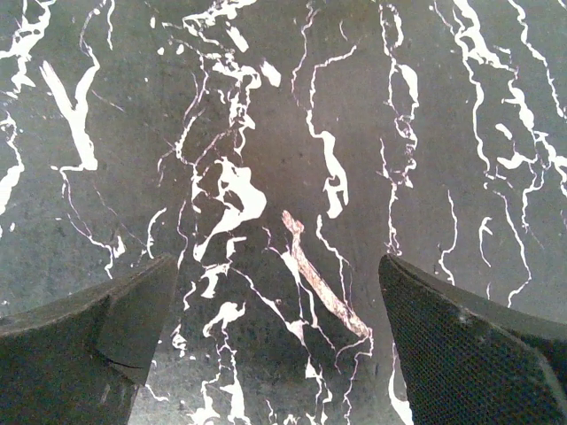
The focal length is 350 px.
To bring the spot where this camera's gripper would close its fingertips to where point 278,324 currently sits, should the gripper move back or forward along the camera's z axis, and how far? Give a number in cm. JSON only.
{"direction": "forward", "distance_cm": 2.0}

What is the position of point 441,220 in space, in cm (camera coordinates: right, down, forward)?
(8.7, 0.3, 19.1)

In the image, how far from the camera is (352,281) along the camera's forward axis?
178mm

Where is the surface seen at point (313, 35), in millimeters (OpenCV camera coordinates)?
(19, -118, 226)

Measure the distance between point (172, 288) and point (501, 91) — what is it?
0.754 feet

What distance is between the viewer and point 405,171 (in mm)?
199

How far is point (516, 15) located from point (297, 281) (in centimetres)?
24.4

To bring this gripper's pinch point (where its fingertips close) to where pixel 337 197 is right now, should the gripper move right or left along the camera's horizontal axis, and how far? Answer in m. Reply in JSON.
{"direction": "right", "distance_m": 0.032}

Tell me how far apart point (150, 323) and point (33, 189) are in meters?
0.120

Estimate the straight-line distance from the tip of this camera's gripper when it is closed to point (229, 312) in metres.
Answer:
0.042

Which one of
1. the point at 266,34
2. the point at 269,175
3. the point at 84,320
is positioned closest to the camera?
the point at 84,320

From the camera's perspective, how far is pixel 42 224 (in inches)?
7.01

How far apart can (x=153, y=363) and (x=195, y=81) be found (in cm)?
15.9

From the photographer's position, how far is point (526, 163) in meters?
0.206

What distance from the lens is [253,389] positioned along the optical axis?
0.160 metres

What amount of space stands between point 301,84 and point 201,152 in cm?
7.5

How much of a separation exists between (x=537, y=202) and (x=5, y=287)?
287 millimetres

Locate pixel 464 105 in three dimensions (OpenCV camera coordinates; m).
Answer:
(0.113, -0.069, 0.216)

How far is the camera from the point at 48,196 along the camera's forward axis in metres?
0.183

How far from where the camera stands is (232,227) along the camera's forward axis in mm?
183

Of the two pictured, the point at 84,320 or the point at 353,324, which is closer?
the point at 84,320

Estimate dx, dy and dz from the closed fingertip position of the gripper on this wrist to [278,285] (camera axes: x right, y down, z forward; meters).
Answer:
(0.000, 0.015, 0.026)

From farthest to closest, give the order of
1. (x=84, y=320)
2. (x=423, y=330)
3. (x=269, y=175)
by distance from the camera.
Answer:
(x=269, y=175) > (x=423, y=330) > (x=84, y=320)

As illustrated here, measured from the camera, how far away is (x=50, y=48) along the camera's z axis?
0.694 ft

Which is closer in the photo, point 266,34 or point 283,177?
point 283,177

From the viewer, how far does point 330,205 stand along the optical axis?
7.48 inches

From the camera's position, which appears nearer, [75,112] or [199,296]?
[199,296]
